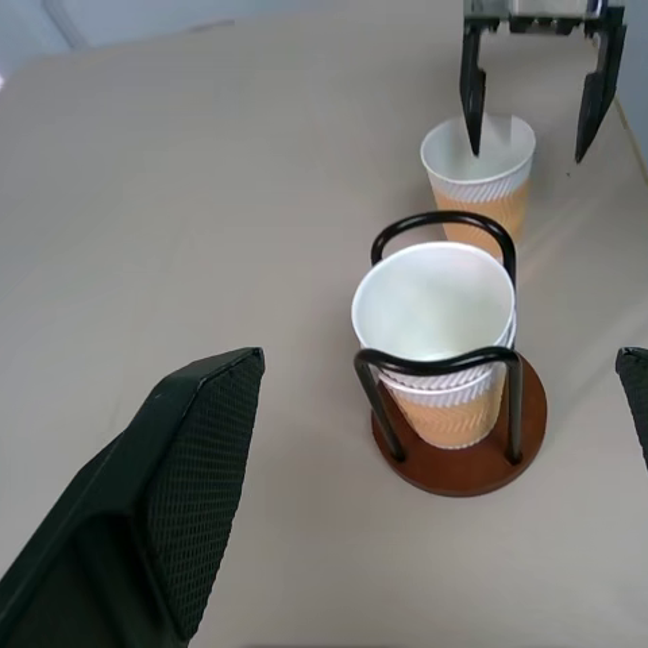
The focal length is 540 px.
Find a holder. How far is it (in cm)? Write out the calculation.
Pixel: (479, 469)
Endpoints: (373, 423), (545, 421)
Size in pixels = sqrt((545 - 373)^2 + (423 - 421)^2) = 172 px
True size: about 10.1 cm
Distance = focal length * true size / size in pixels = 540 * 10.1 / 172 = 31.7 cm
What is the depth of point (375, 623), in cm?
27.4
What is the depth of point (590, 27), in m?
0.311
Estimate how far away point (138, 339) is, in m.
0.416
